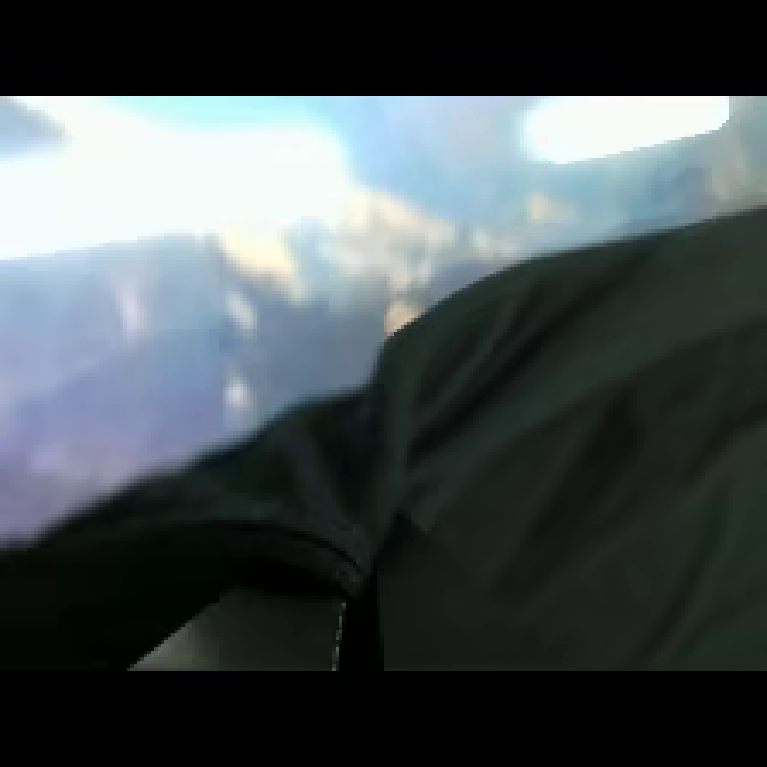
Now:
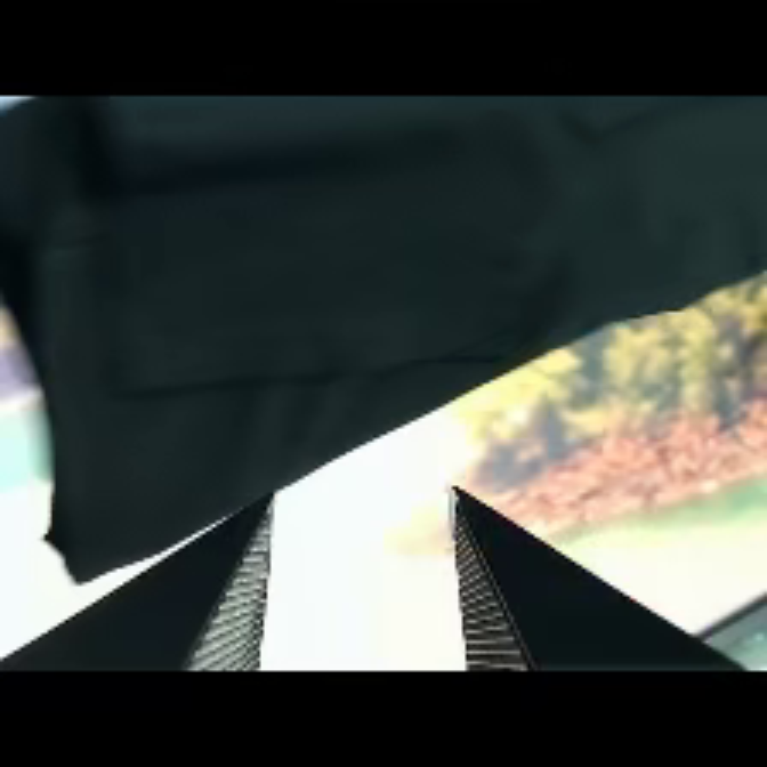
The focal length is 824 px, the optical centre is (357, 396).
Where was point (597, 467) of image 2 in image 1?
out of view
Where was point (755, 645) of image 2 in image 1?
out of view
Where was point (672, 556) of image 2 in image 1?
out of view
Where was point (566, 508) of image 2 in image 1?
out of view
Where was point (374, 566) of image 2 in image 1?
out of view
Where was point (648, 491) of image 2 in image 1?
out of view
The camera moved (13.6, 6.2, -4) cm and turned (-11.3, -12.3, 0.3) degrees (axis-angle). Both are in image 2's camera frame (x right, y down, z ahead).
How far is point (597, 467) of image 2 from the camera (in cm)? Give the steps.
Match in image 1: out of view, so can't triangulate
Estimated depth ≈ 43.6 cm
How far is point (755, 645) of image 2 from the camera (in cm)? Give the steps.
Match in image 1: out of view, so can't triangulate
Estimated depth ≈ 52.2 cm
